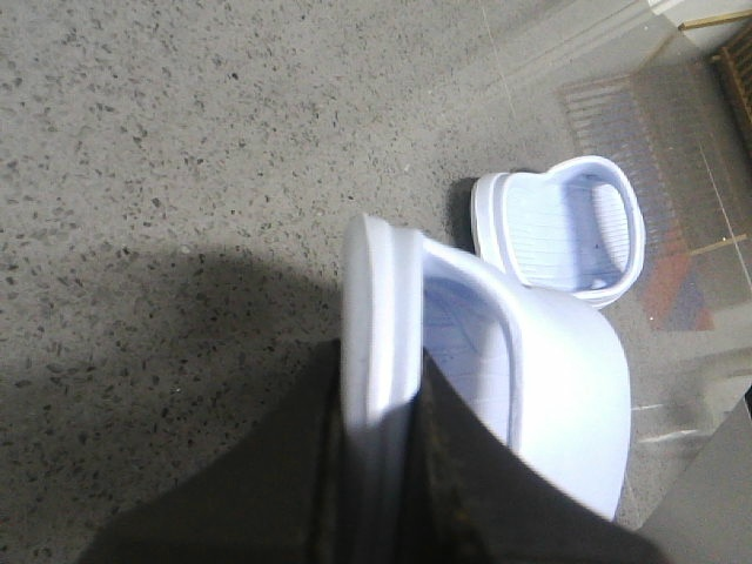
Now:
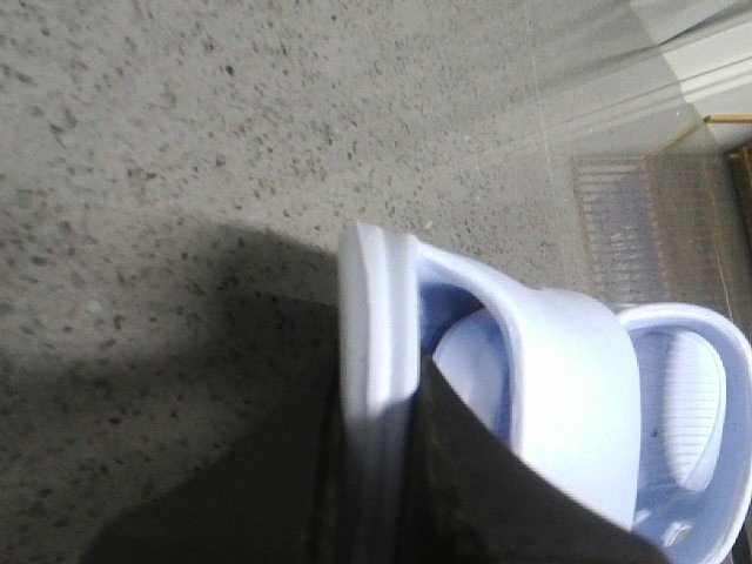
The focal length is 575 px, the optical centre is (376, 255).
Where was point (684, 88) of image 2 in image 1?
[650, 2]
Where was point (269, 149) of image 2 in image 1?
[274, 129]
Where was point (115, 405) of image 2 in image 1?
[209, 309]
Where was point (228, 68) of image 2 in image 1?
[234, 75]
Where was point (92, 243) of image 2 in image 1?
[173, 210]
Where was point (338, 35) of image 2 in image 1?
[309, 30]
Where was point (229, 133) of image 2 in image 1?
[244, 122]
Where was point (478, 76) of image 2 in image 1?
[433, 37]
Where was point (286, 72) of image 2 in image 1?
[275, 69]
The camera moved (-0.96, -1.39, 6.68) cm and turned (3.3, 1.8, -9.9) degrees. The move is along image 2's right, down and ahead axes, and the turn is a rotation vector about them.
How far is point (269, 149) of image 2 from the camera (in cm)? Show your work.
Match in image 1: (274, 129)
Lens distortion: small
With the camera's turn undone = (274, 129) rotated by (-3.3, -1.8, 9.9) degrees = (277, 146)
Shift in x = 277 - 269 = 8 px, too small to triangulate
Depth by eye ≈ 18.0 cm
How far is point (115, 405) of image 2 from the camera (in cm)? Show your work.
Match in image 1: (209, 309)
Lens distortion: small
With the camera's turn undone = (209, 309) rotated by (-3.3, -1.8, 9.9) degrees = (178, 312)
Shift in y = 312 - 405 = -93 px
Pixels from centre = 312 - 255 = 57 px
Depth = (focal length × move down - pixels from centre × move ahead) / shift = (575 × (-1.39) - 57 × 6.68) / (-93) = (-799.25 - 380.76) / (-93) = -1180.01 / (-93) = 12.7 cm
